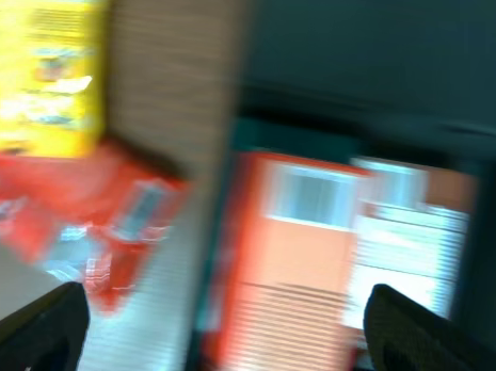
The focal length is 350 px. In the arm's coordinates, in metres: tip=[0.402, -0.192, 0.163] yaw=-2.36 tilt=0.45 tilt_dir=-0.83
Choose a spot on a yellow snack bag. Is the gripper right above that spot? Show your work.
Yellow snack bag: at (18, 102)
Where the gripper would land: (218, 221)
Gap right in the picture ≈ -0.138 m
Gap up in the picture ≈ 0.084 m
Picture right, in the arm's axes = (cos(yaw), sin(yaw)) = (cos(-2.36), sin(-2.36)) = (-0.710, -0.704)
Picture up, in the arm's axes = (-sin(yaw), cos(yaw)) = (0.704, -0.710)
Move = gap right × picture right + gap up × picture up = -0.138 × (-0.710, -0.704) + 0.084 × (0.704, -0.710) = (0.157, 0.038) m
Target = tip + move = (0.402, -0.192) + (0.157, 0.038) = (0.559, -0.154) m
Length of the move = √(0.157² + 0.038²) = 0.162 m
Lined up (within 0.02 m)? 0.162 ≥ 0.02, so no
